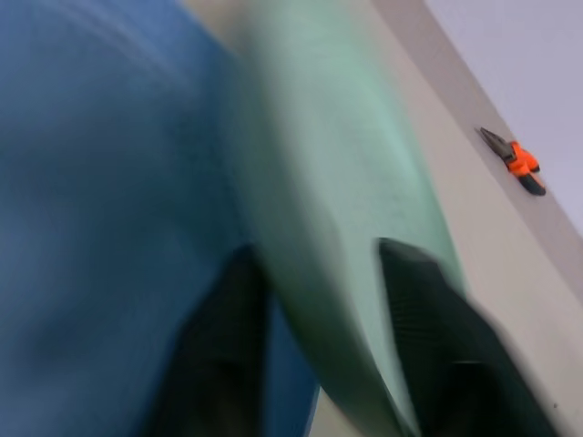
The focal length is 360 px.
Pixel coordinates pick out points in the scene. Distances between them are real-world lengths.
- Any idea how far the spot at [414, 151] is from the spot at [402, 308]? A rough figure will do.
- 21 centimeters
- Guess how far the spot at [414, 151] is from the lens. A rough figure will do.
- 26 centimeters
- Of the two, the spot at [409, 394] and the spot at [475, 53], which is closest to the camera?
- the spot at [409, 394]
- Does the camera see the spot at [529, 246] at a greater distance than the spot at [405, 267]? Return a boolean.
- true
- Could you check which is nearer to the camera, the spot at [566, 48] or the spot at [402, 308]?
- the spot at [402, 308]
- What's the straight distance from the spot at [529, 246] over to the spot at [409, 394]? A rough figure will do.
- 42 centimeters
